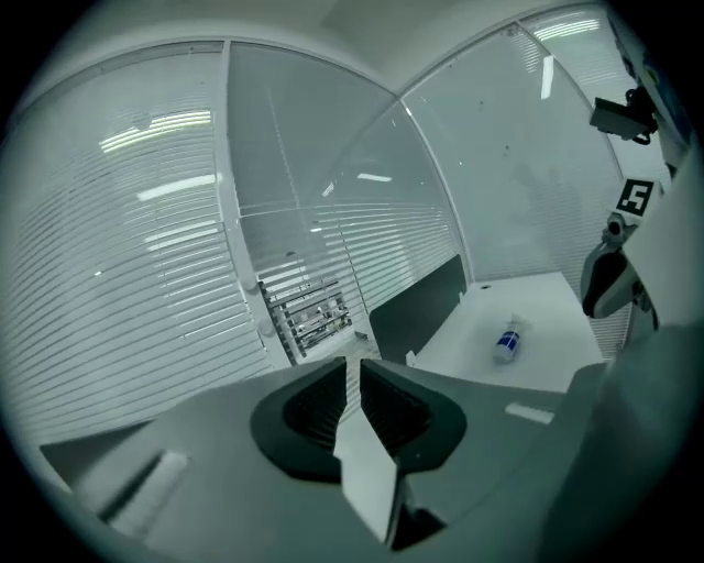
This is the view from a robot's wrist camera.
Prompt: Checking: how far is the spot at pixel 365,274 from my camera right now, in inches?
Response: About 19.2 in.

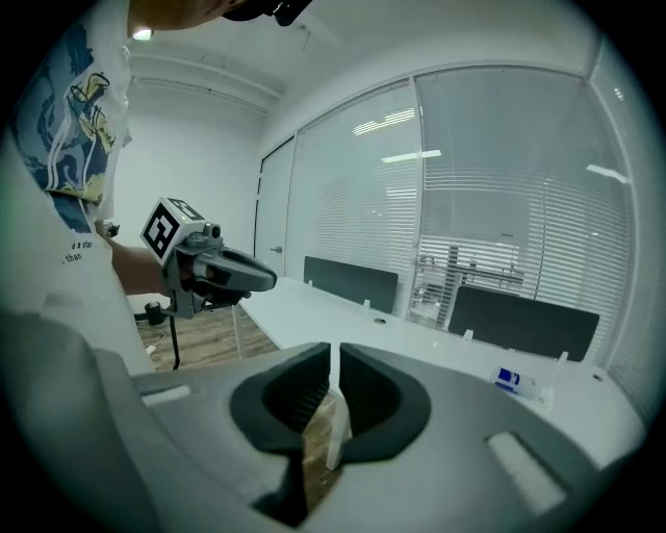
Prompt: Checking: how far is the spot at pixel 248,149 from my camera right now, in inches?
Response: About 77.3 in.

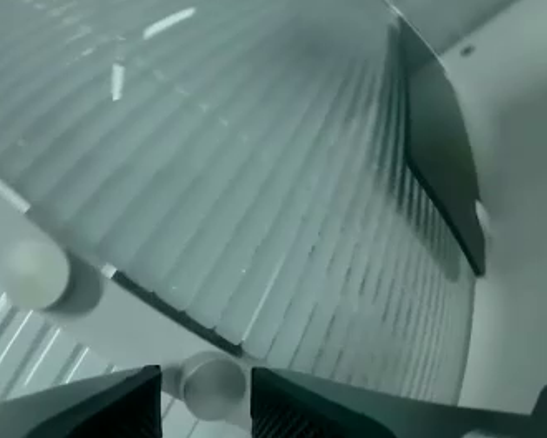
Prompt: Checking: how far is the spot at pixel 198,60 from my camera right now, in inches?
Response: About 7.9 in.

